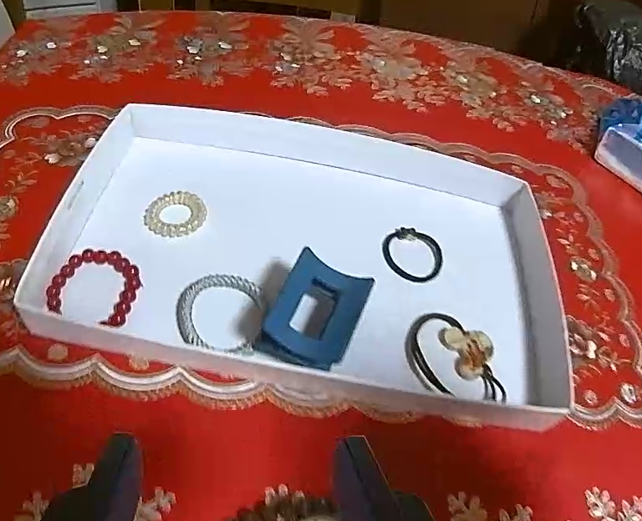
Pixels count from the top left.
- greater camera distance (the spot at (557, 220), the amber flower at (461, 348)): the spot at (557, 220)
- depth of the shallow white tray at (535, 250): 14.9 inches
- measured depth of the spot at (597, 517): 10.6 inches
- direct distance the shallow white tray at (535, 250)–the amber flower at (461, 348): 4.5 inches
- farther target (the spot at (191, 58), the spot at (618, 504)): the spot at (191, 58)
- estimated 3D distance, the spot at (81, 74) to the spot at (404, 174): 13.5 inches
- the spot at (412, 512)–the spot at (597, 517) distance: 10.7 inches
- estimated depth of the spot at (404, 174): 16.6 inches
